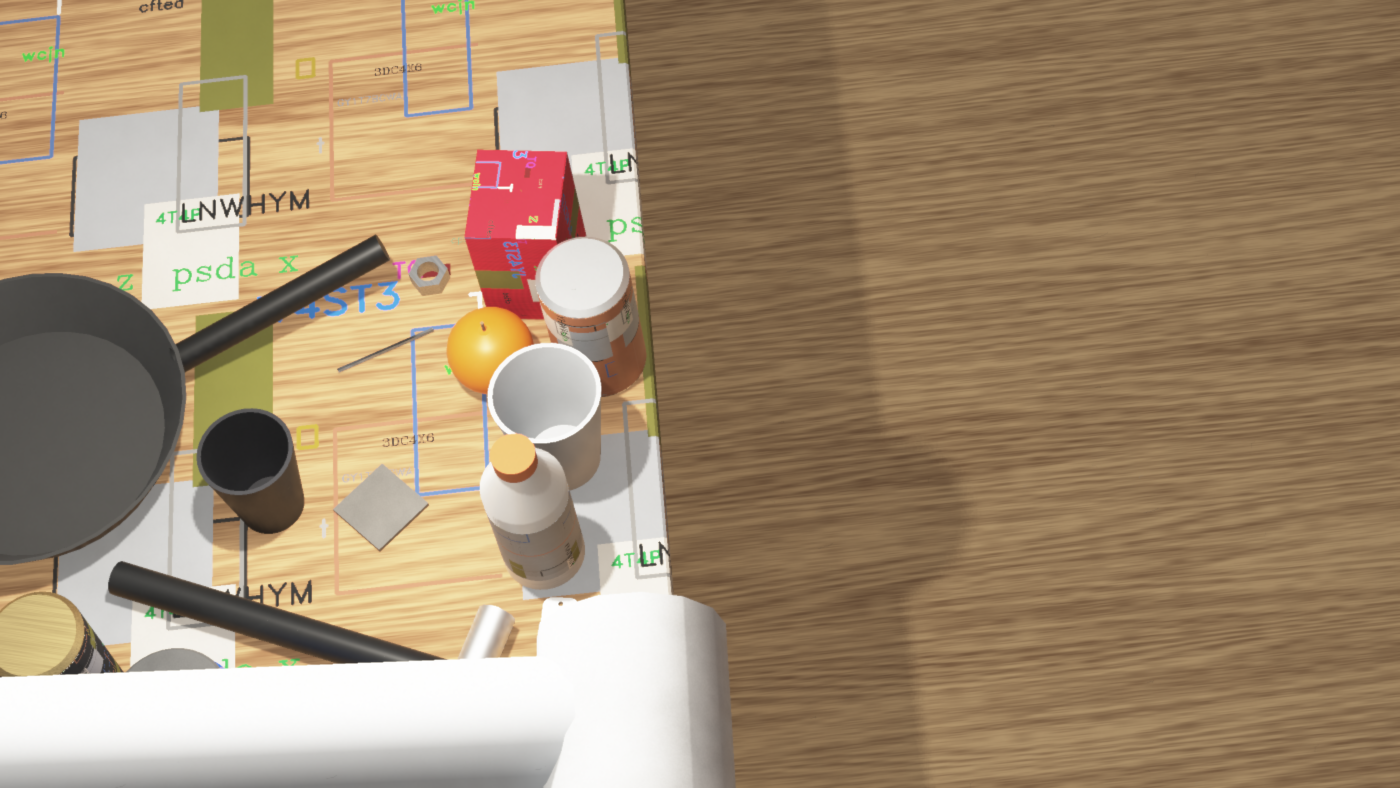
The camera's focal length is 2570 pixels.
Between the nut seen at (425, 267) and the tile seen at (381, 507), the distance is 0.2m.
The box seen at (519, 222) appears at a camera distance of 1.8m.
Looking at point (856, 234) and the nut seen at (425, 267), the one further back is point (856, 234).
